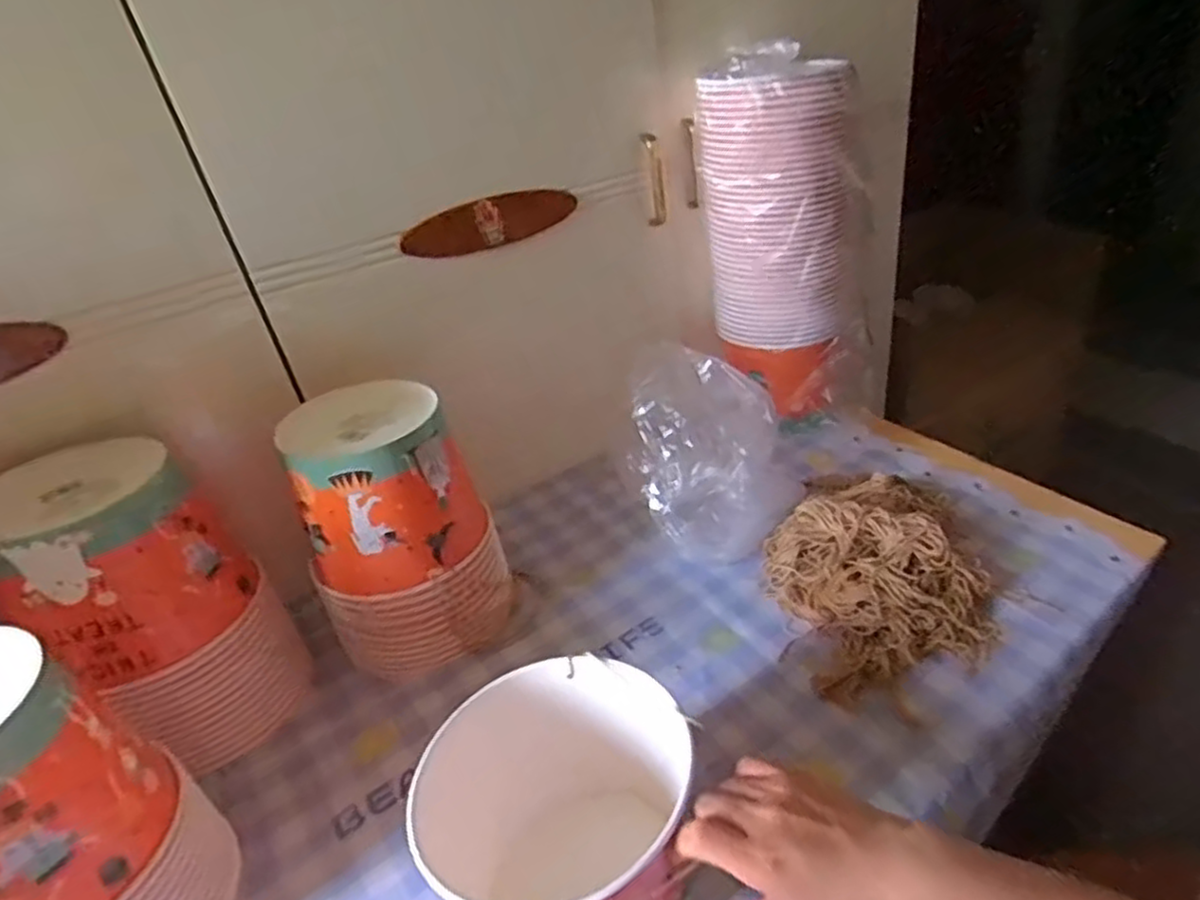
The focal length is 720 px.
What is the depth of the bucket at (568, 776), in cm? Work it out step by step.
Opposite edges: (410, 782), (691, 780)
Physical size: about 18.0 cm
Size in pixels = sqrt((691 - 410)^2 + (782 - 780)^2) = 281 px
Depth = focal length * physical size / size in pixels = 720 * 18.0 / 281 = 46.1 cm
